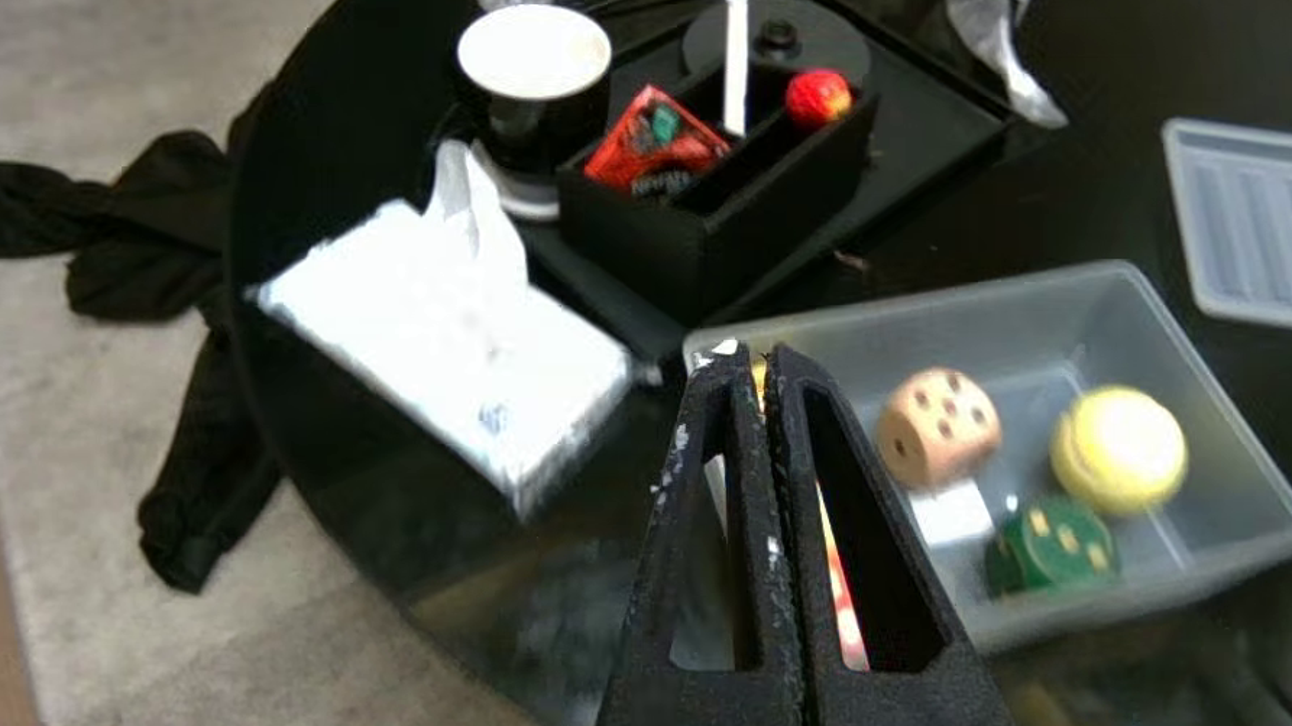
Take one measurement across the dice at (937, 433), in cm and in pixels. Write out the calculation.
True span: about 5.6 cm
Edge pixels: (899, 388), (969, 471)
Apparent span = sqrt((969 - 899)^2 + (471 - 388)^2) = 109 px
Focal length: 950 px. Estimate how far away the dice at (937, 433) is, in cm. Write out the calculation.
Depth = focal length * true span / apparent span = 950 * 5.6 / 109 = 48.8 cm
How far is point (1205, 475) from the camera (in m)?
0.476
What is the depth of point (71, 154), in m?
1.231
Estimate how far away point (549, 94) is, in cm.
53.7
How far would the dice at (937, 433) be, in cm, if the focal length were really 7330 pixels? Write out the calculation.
Depth = focal length * true span / apparent span = 7330 * 5.6 / 109 = 376.6 cm
